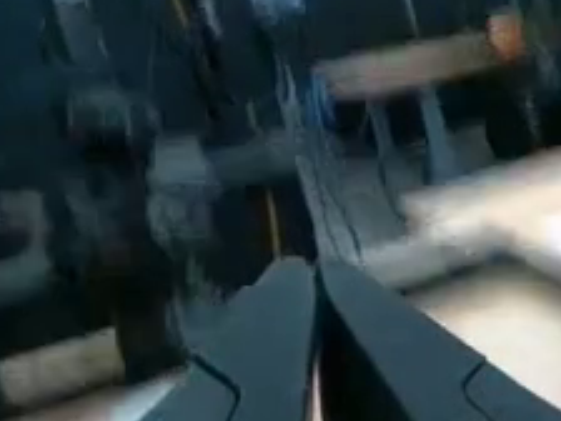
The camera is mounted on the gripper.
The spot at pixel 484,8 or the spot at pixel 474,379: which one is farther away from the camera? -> The spot at pixel 484,8.
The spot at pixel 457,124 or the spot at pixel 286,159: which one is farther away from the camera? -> The spot at pixel 457,124.
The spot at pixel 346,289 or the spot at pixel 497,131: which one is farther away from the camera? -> The spot at pixel 497,131.
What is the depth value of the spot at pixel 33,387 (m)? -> About 0.78 m.
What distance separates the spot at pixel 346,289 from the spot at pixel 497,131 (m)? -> About 3.73 m.
